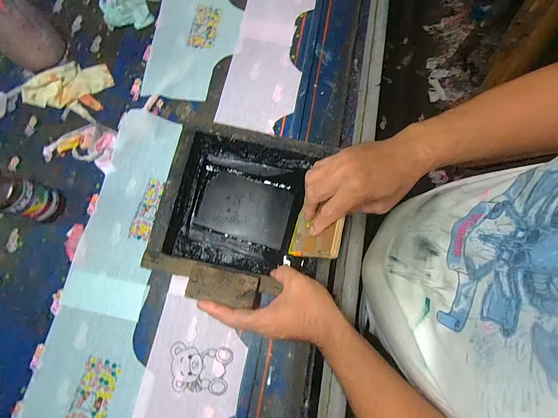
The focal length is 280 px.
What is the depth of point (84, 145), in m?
0.469
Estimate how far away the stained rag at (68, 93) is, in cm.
50.0
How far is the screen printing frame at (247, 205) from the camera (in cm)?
42.9
